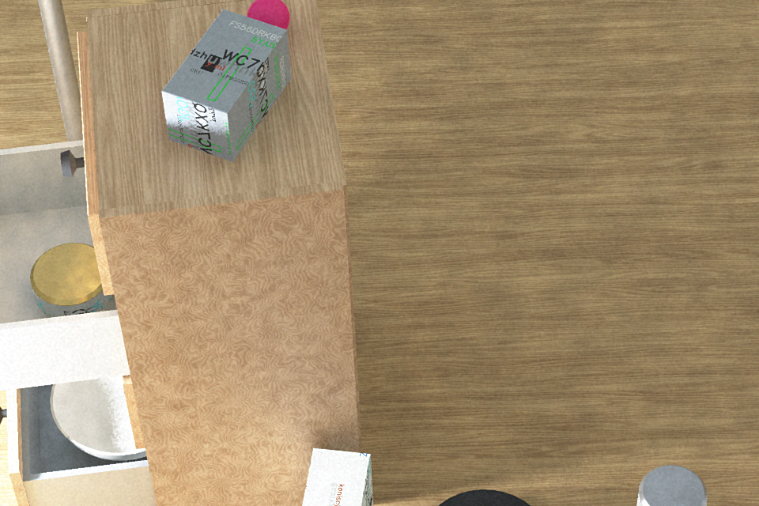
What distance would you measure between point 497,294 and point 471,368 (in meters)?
0.117

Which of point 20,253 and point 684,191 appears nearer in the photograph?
point 20,253

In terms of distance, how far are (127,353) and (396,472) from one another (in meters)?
0.438

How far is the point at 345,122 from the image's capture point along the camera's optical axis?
275.7 centimetres

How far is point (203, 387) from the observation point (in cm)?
216.0

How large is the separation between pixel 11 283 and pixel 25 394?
175mm

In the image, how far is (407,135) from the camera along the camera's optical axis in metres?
2.738

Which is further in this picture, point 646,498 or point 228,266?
point 646,498

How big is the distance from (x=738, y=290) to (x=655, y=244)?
12.2cm

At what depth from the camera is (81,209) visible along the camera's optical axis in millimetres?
2296

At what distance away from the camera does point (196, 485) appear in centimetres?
229.7

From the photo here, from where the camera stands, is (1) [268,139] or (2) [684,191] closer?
(1) [268,139]

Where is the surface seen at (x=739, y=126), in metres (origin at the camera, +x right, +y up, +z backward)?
(0.473, 0.166, -2.733)

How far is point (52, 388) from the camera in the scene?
2403mm

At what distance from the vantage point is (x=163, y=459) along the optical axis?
225.1cm

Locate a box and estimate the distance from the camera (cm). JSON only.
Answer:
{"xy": [227, 84], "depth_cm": 194.5}

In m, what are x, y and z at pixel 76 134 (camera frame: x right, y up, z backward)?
(-0.393, 0.153, -2.694)

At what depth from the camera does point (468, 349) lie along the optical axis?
2514mm
